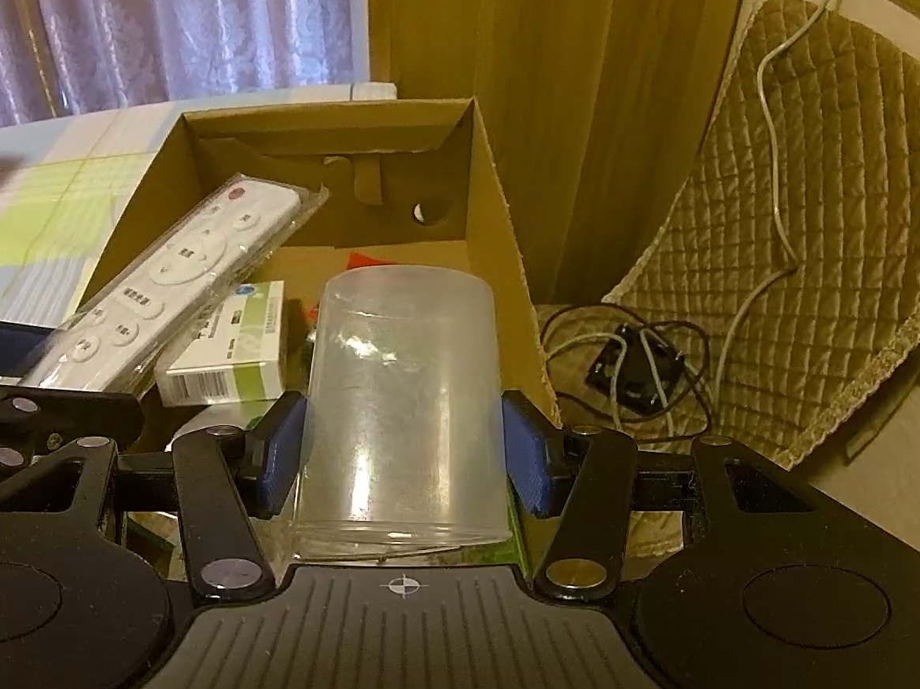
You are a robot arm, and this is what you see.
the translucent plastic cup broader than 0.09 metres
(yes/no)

no

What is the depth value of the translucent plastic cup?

roughly 0.119 metres

